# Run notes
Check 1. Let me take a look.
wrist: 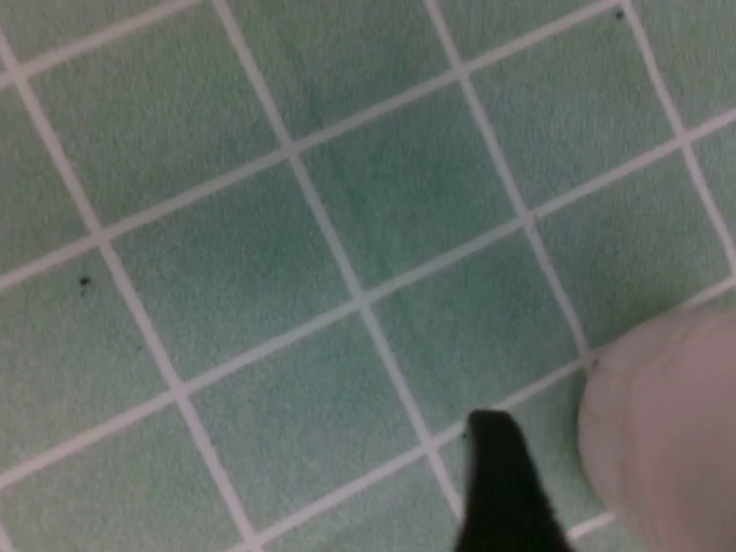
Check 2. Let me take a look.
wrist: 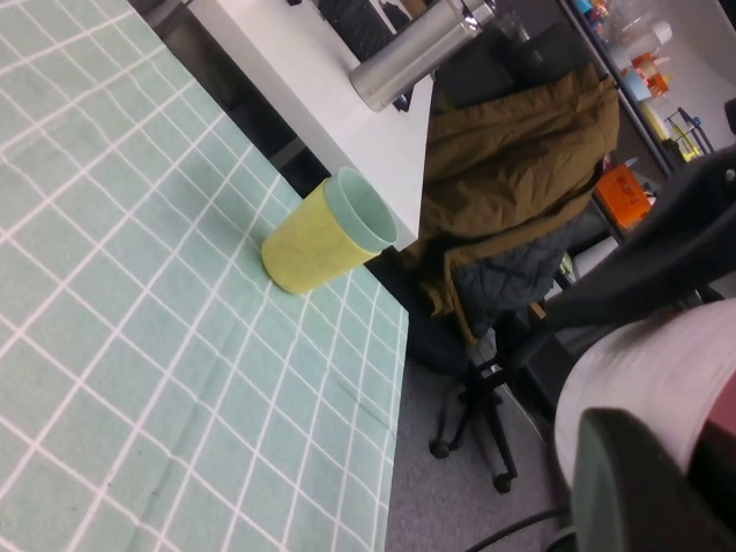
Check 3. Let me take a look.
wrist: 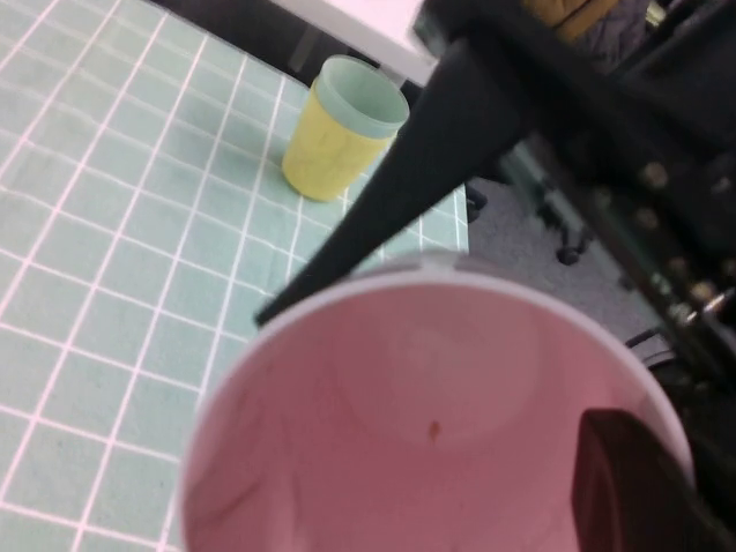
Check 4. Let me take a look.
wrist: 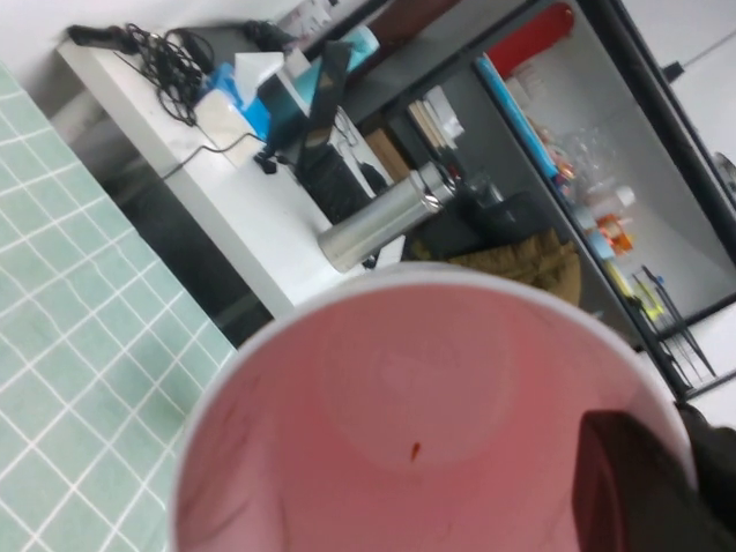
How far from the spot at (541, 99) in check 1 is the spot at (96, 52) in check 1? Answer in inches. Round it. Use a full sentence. The Euclidean distance from the spot at (96, 52) in check 1 to the spot at (541, 99) in check 1 measures 4 in.
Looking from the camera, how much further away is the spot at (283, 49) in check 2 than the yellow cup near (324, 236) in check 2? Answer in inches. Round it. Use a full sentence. The front-to-back separation from the yellow cup near (324, 236) in check 2 back to the spot at (283, 49) in check 2 is 15 in.
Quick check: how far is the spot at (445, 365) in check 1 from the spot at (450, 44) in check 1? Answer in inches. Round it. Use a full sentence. The distance of the spot at (445, 365) in check 1 from the spot at (450, 44) in check 1 is about 3 in.
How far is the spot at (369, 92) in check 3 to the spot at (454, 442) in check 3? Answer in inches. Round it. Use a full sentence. The real-world distance between the spot at (369, 92) in check 3 and the spot at (454, 442) in check 3 is approximately 18 in.
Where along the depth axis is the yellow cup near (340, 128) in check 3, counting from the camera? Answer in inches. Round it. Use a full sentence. The yellow cup near (340, 128) in check 3 is at a depth of 21 in.
